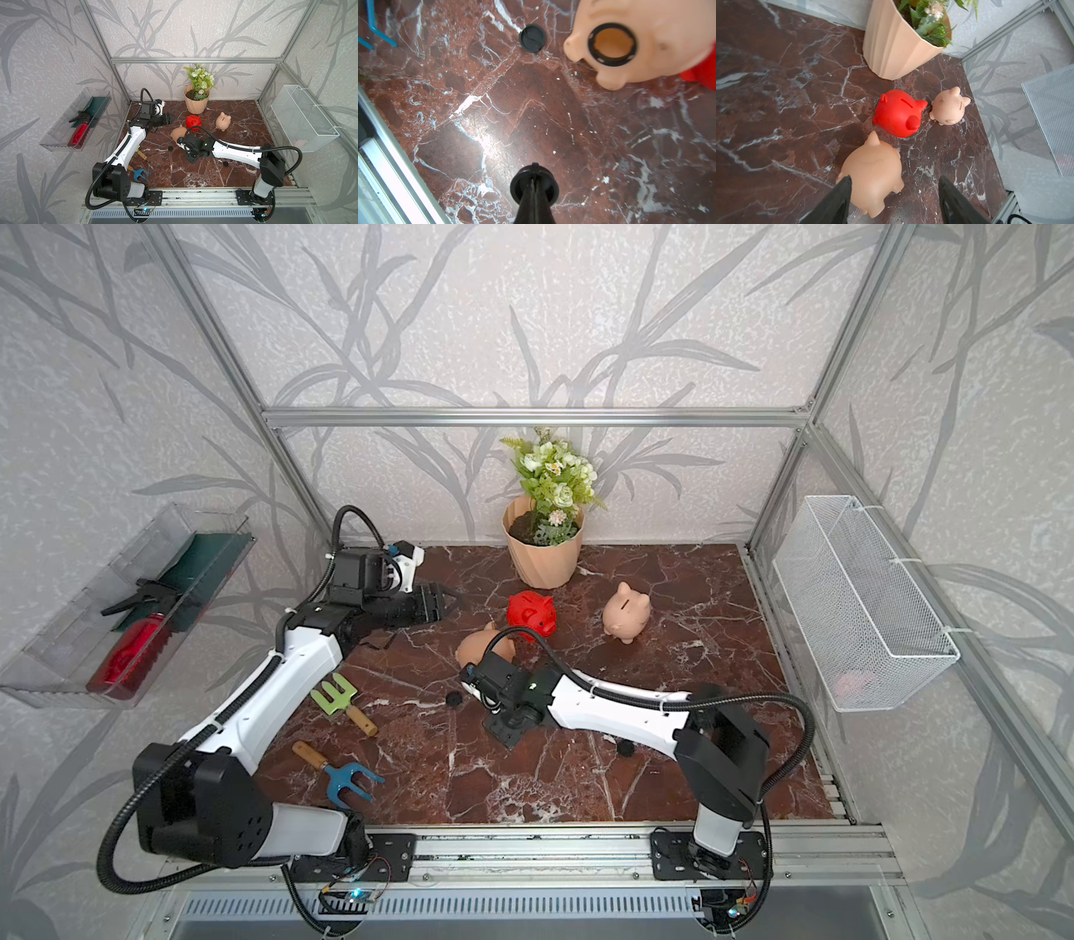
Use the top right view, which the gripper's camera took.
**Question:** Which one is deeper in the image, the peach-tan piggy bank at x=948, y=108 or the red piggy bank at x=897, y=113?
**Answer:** the peach-tan piggy bank

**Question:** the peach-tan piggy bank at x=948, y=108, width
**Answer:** roughly 11 centimeters

